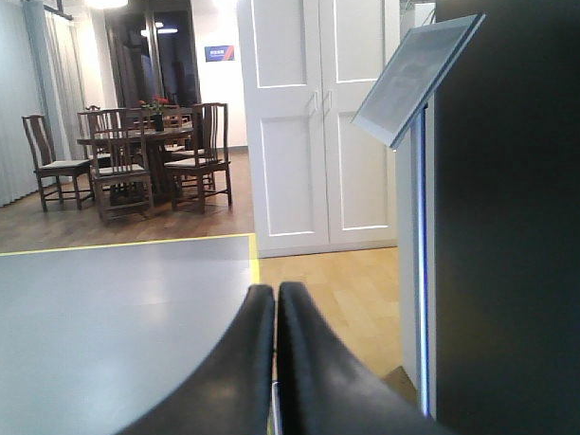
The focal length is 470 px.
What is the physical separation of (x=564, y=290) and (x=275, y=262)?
7.690 feet

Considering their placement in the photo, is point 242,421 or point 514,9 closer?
point 242,421

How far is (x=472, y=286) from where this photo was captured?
1040 millimetres

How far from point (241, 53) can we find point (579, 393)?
247.5 centimetres

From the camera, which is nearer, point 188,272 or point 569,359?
point 569,359

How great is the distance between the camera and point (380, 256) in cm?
299.0

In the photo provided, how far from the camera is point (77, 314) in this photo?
2.494 meters

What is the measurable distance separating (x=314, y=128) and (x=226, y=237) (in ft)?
3.911

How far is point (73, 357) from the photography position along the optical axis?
81.21 inches

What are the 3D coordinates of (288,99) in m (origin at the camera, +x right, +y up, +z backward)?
(-0.009, 0.731, -2.862)

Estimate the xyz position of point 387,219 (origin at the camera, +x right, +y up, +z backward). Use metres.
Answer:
(0.638, -0.011, -3.110)

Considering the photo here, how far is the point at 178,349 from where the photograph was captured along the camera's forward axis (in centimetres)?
206.5

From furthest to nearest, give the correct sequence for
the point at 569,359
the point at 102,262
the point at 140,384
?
the point at 102,262, the point at 140,384, the point at 569,359

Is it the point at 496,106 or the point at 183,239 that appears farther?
the point at 183,239

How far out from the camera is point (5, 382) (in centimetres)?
191.1

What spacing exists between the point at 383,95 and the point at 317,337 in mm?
789

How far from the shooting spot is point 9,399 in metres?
1.798

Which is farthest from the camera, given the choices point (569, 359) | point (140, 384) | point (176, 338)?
point (176, 338)

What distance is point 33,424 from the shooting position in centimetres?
165.0

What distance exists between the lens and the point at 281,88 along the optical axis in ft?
9.335

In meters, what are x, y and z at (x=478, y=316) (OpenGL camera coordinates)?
(0.403, -0.211, -1.035)

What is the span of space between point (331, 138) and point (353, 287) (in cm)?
95.8

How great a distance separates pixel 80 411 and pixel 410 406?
75.63 inches
